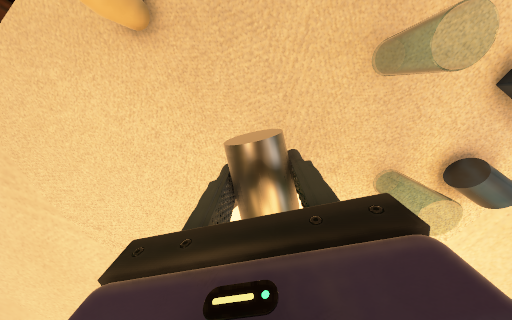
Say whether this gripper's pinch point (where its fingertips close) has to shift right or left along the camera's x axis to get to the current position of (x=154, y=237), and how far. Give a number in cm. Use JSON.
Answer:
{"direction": "left", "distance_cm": 5.1}

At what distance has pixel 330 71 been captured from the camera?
1.112 feet

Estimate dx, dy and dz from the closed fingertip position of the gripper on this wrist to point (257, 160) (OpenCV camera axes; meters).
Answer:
(-0.005, -0.007, -0.056)

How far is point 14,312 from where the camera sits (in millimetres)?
631

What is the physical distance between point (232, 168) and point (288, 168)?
1.75 inches

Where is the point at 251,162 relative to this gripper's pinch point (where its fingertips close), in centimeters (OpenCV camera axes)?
(-0.9, -0.6, -5.5)

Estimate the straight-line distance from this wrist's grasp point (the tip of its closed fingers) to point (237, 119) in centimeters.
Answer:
21.5

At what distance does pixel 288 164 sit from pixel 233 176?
0.045 m

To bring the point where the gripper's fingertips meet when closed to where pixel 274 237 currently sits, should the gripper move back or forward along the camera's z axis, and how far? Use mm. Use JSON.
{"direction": "back", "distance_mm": 123}

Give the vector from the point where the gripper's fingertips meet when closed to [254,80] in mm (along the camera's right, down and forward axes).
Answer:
(-9, -161, 163)

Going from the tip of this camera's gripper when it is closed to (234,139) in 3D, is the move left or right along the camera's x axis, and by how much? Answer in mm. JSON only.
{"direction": "left", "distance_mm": 25}

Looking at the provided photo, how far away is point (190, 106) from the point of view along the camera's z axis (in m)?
0.369

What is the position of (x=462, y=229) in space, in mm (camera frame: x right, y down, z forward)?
(518, 174, 453)

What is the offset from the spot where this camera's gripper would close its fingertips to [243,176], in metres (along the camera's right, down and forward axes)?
(-0.016, 0.005, -0.050)

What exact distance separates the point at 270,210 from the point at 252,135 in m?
0.063

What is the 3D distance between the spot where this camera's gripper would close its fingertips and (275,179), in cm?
5.1

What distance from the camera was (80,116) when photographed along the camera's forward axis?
38.3 cm

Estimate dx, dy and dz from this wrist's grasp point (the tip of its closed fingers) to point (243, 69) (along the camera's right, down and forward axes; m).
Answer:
(-0.030, -0.179, 0.157)

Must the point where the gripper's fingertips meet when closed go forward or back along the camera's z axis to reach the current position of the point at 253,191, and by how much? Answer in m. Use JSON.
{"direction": "back", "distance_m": 0.049}

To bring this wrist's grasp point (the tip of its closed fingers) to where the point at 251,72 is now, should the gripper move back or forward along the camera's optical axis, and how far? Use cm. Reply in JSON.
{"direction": "forward", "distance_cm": 15.8}
